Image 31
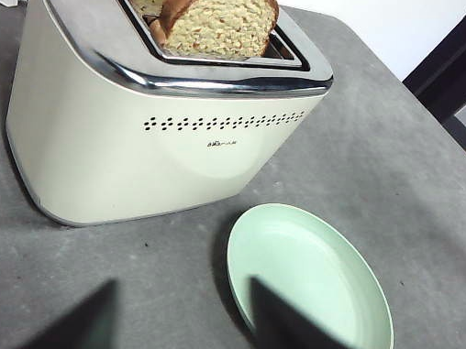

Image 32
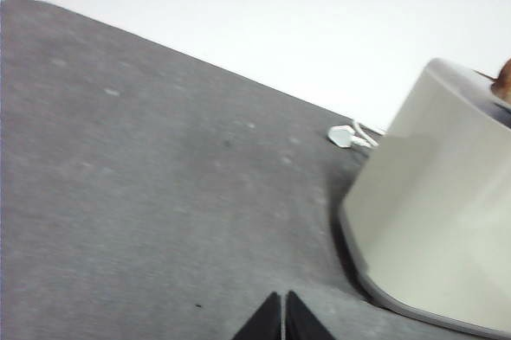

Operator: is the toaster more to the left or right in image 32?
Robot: right
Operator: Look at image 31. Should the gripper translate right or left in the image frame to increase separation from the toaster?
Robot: right
